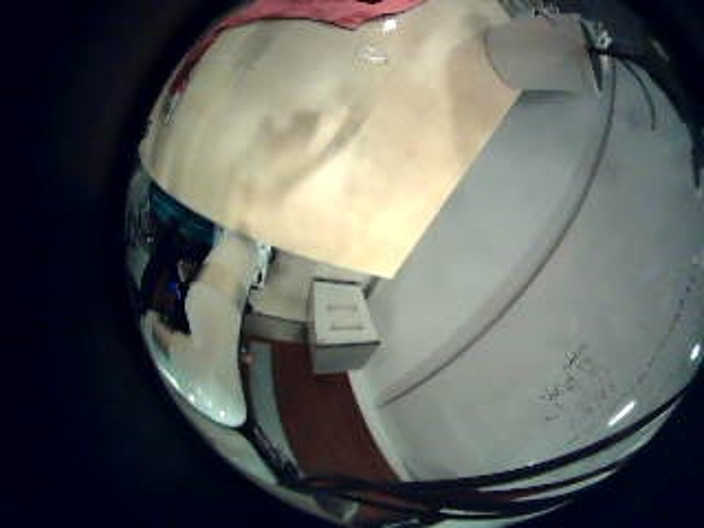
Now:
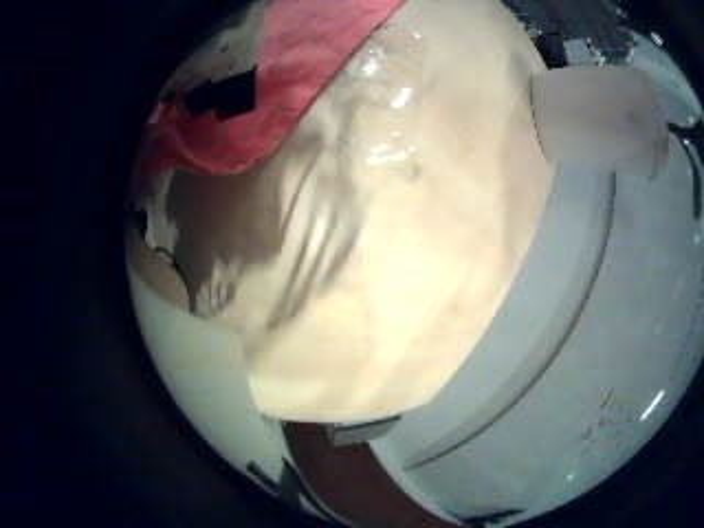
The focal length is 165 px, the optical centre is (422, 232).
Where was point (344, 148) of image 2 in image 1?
[355, 52]
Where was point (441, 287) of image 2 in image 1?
[398, 129]
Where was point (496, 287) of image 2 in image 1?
[449, 160]
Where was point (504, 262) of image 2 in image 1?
[456, 142]
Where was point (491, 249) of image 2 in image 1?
[440, 122]
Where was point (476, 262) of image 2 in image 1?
[426, 125]
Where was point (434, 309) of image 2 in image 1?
[393, 145]
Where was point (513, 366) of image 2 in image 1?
[486, 296]
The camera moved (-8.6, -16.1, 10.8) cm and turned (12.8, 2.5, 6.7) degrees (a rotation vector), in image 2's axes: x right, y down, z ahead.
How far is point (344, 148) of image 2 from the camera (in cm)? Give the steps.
In image 1: (355, 52)
Lens distortion: too large to triangulate
Estimated depth ≈ 8.6 cm
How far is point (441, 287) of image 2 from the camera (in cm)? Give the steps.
In image 1: (398, 129)
Lens distortion: too large to triangulate
Estimated depth ≈ 16.4 cm
